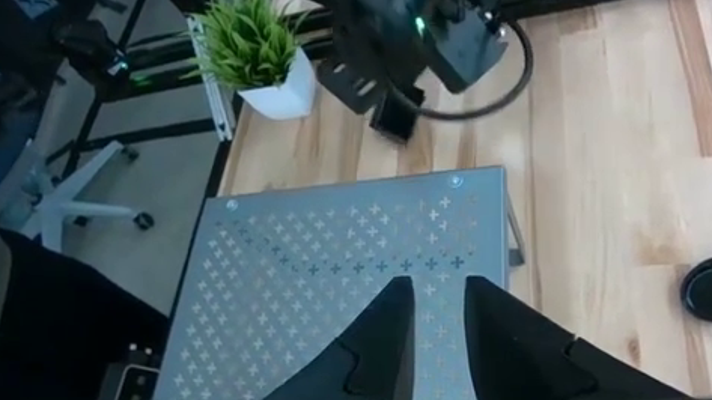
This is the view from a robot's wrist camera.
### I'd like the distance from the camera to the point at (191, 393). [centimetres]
31 cm.

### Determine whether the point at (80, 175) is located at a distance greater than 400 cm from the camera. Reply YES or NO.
NO.

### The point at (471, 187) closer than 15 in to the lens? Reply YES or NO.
YES.

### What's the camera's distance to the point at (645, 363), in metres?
0.34 m.

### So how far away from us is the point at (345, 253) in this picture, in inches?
12 in.

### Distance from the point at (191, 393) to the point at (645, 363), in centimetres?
32 cm.

